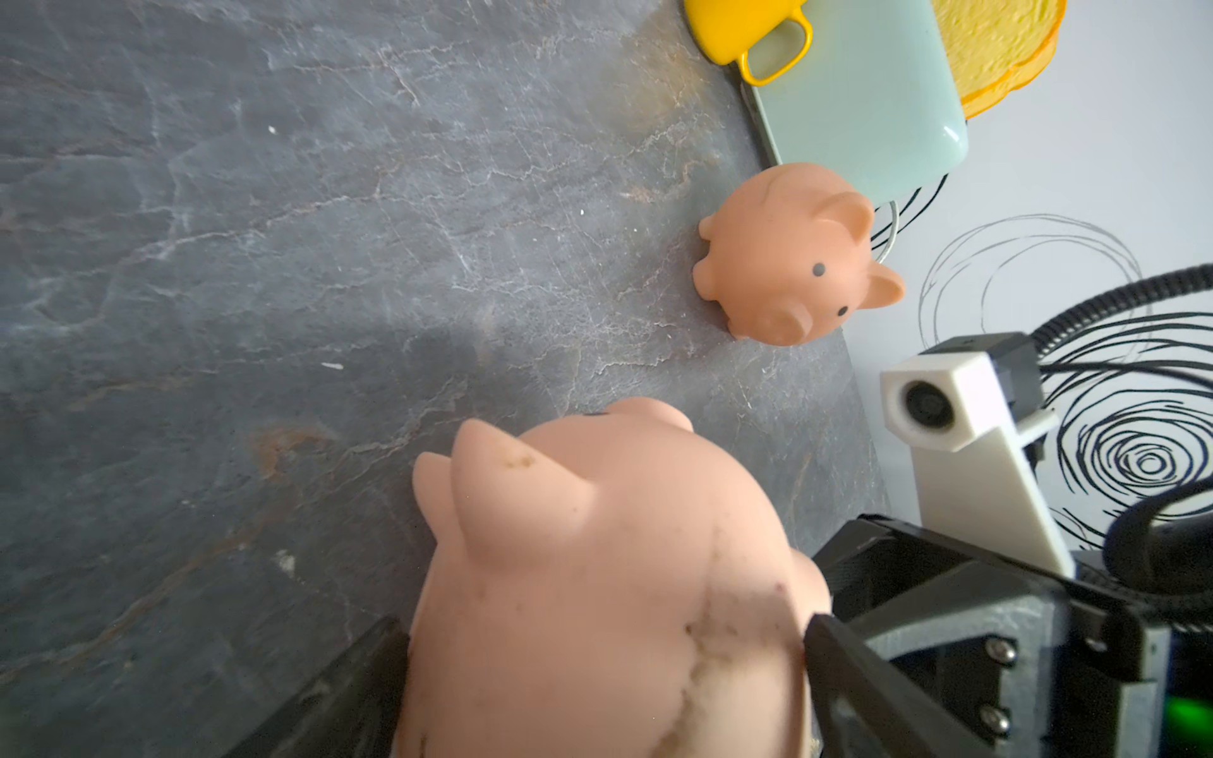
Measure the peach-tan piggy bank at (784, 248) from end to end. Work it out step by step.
True size ≈ 10.9 cm
Opposite edges: (752, 177), (823, 335)
Apparent size = √((823 - 752)² + (335 - 177)²) = 173 px
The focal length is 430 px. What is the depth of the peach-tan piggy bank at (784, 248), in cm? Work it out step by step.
Distance from the camera = focal length · true size / apparent size = 430 · 10.9 / 173 = 27.1 cm
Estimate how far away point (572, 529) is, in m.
0.09
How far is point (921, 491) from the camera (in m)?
0.19
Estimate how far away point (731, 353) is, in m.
0.33
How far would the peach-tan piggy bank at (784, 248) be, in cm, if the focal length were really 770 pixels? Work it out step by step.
Distance from the camera = focal length · true size / apparent size = 770 · 10.9 / 173 = 48.5 cm
